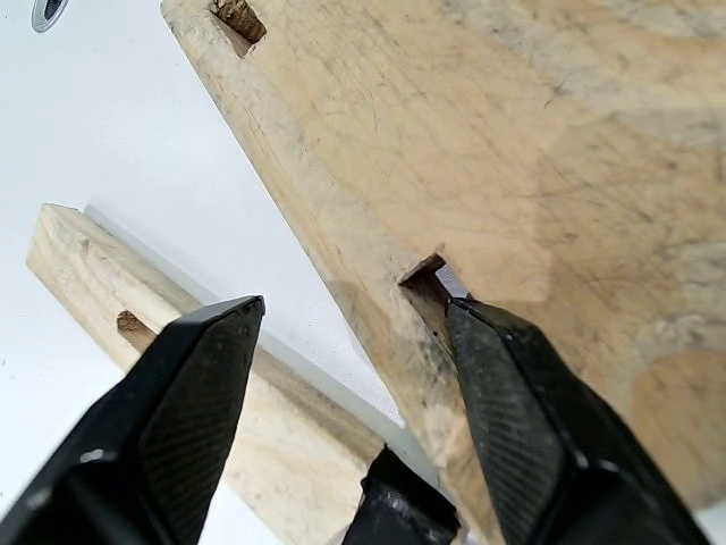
Q: Measure the straight-line distance from the spot at x=667, y=253 to the board @ x=511, y=136. Give it in m.
A: about 0.046m
Q: is the camera less than 0.044m away from the board @ x=511, y=136
Reply YES or NO.
A: NO
Q: Is the spot at x=618, y=382 or the spot at x=305, y=420 the nearer one?
A: the spot at x=618, y=382
